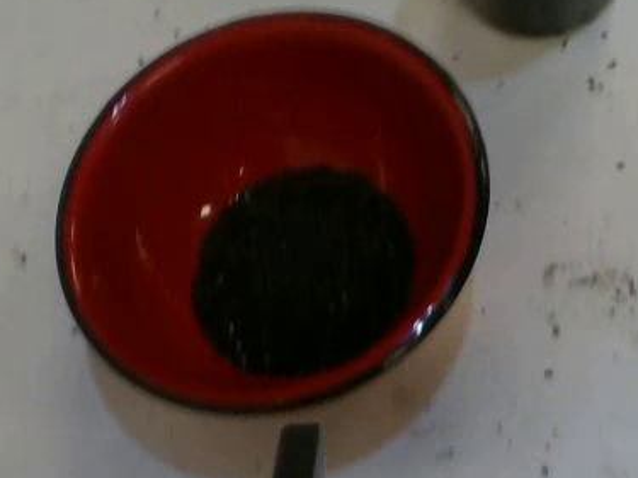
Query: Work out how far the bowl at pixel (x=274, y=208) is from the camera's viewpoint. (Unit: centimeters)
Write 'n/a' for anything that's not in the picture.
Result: 42.5
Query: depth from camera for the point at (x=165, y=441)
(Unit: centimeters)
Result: 39.8
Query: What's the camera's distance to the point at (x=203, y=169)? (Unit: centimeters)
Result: 42.4
